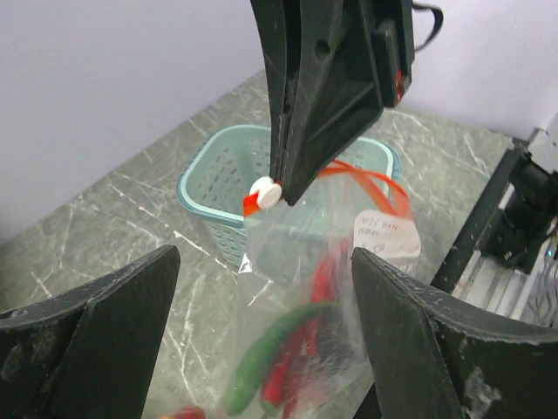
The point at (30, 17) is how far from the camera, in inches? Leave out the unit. 22.0
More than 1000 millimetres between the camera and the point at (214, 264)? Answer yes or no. No
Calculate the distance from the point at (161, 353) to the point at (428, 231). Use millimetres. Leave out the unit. 474
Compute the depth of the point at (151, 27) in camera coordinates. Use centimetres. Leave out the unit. 72.1
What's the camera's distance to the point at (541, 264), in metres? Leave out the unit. 0.523
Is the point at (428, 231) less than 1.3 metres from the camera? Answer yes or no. Yes
